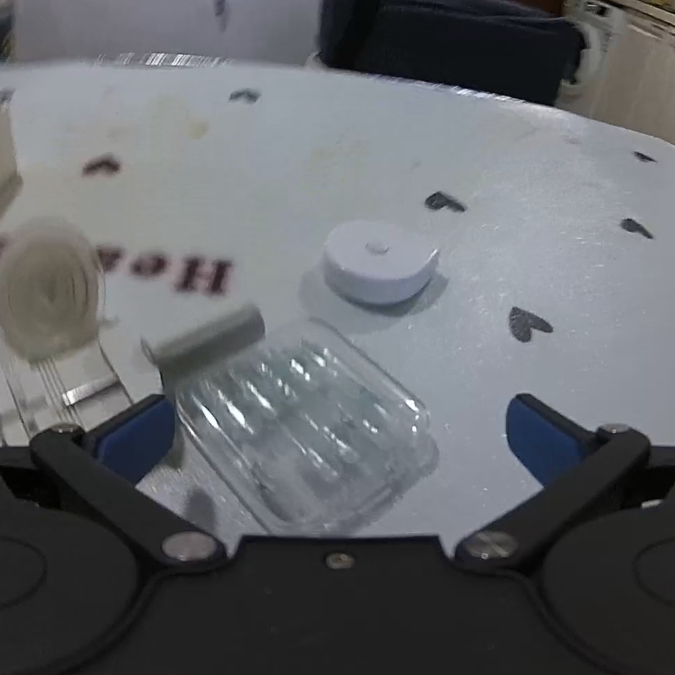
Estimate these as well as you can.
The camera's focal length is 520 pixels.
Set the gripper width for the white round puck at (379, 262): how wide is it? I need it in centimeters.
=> around 5.8cm
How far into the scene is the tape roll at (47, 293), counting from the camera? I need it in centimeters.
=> around 18.5cm
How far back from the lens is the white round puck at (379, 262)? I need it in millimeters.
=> around 246mm
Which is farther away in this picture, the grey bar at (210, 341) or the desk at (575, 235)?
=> the desk
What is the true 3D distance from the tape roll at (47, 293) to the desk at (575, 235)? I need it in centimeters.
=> around 31.4cm
